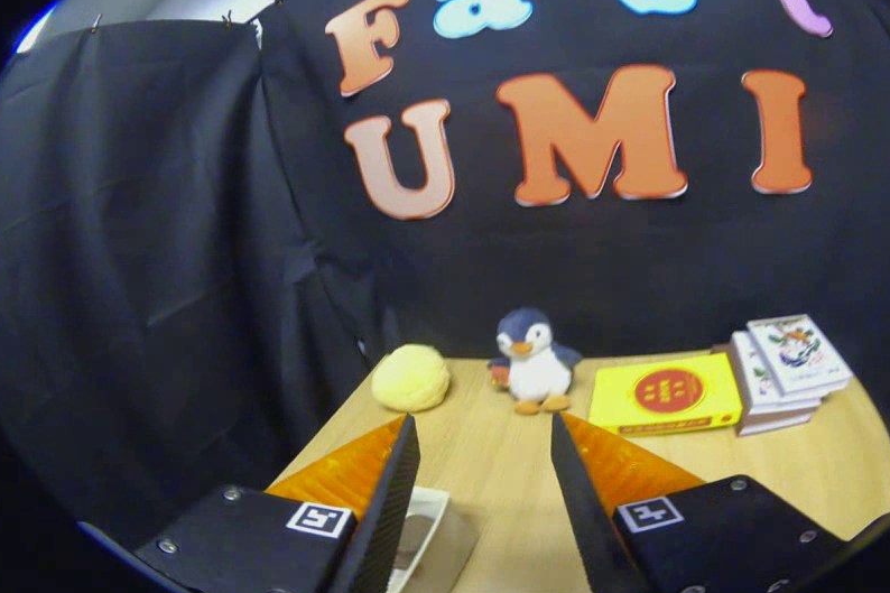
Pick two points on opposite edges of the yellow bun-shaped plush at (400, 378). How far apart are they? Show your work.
Real span ~ 15.8 cm
Endpoints: (371, 378), (450, 378)
Span in the image = 450 - 371 = 79 px
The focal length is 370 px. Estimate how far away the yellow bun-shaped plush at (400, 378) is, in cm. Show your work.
Distance = focal length * real span / span in the image = 370 * 15.8 / 79 = 74.0 cm
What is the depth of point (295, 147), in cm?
95.2
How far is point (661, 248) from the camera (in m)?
0.702
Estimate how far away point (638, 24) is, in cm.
52.5
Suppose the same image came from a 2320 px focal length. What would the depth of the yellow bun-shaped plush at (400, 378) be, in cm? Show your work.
Distance = focal length * real span / span in the image = 2320 * 15.8 / 79 = 464.0 cm
